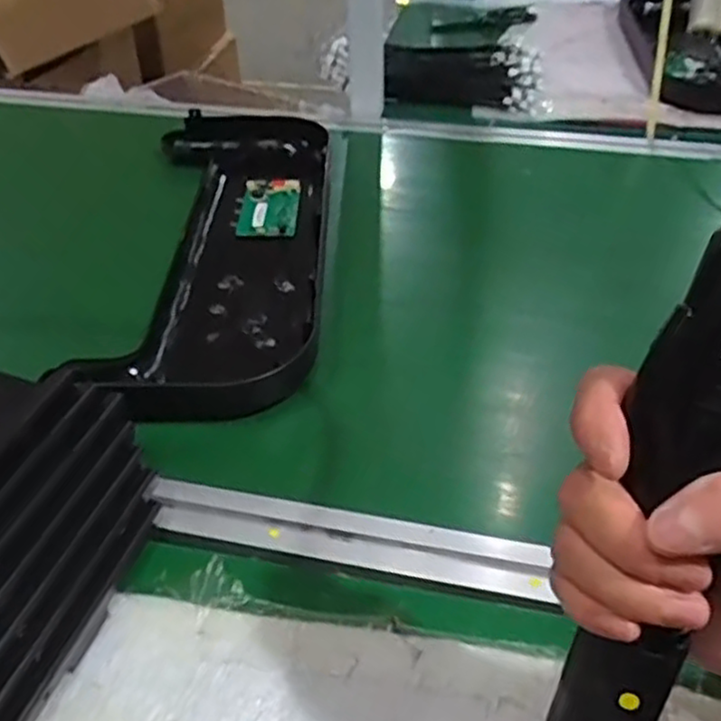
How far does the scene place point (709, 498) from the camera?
0.204 metres

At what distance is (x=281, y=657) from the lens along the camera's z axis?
0.400 metres

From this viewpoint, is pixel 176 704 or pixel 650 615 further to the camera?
pixel 176 704

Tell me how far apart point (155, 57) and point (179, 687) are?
243.6 cm

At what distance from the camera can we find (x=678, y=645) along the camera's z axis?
0.233 metres

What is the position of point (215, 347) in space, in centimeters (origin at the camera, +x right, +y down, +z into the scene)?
(-12.1, -1.1, 60.3)

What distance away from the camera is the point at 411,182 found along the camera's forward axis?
836mm

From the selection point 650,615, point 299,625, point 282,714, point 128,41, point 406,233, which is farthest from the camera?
point 128,41

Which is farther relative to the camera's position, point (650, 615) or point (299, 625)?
point (299, 625)

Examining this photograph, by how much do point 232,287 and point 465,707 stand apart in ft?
1.393

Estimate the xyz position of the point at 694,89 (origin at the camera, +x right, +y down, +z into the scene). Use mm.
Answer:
(423, -344, 915)

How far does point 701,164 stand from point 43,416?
0.794 m

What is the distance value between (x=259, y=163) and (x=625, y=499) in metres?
0.746

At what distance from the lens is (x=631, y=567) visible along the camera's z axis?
0.714 feet

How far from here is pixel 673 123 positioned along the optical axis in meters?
0.932

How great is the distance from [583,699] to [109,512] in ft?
0.945

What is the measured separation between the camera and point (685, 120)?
93.1 centimetres

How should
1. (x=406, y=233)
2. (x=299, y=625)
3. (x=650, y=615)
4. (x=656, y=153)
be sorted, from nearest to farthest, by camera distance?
1. (x=650, y=615)
2. (x=299, y=625)
3. (x=406, y=233)
4. (x=656, y=153)

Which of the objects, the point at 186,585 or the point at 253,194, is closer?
the point at 186,585

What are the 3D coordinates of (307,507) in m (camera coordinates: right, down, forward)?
(-0.036, 0.099, 0.487)

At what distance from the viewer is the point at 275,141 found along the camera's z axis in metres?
0.884

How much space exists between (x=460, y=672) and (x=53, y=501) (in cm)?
24.1

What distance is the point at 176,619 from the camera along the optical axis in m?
0.423
